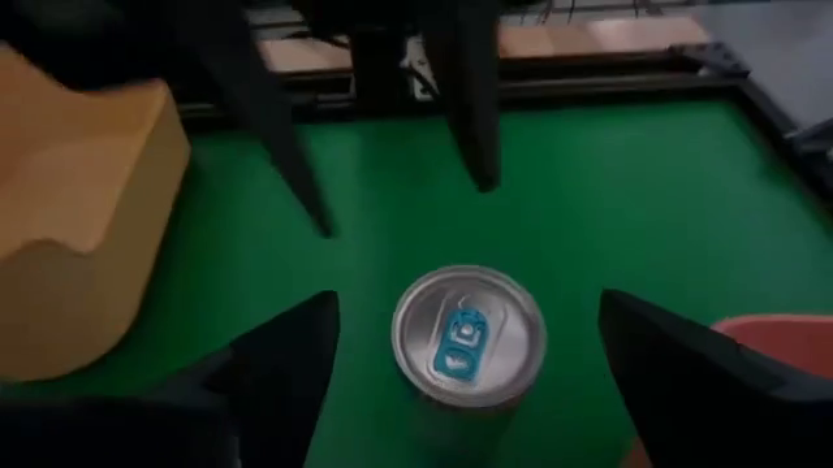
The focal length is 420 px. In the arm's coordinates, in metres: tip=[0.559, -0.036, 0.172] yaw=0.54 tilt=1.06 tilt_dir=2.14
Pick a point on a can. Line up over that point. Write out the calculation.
Can: pixel (466, 329)
Where the gripper would land: (458, 367)
Gap right in the picture ≈ 0.004 m
Gap up in the picture ≈ 0.012 m
Picture right, in the arm's axes = (cos(yaw), sin(yaw)) = (cos(0.54), sin(0.54)) = (0.858, 0.514)
Picture up, in the arm's axes = (-sin(yaw), cos(yaw)) = (-0.514, 0.858)
Move = gap right × picture right + gap up × picture up = 0.004 × (0.858, 0.514) + 0.012 × (-0.514, 0.858) = (-0.003, 0.012) m
New position = tip + move = (0.559, -0.036) + (-0.003, 0.012) = (0.556, -0.024) m
Distance to move = √((-0.003)² + 0.012²) = 0.012 m
Lined up to begin with (within 0.02 m)? 0.012 < 0.02, so yes
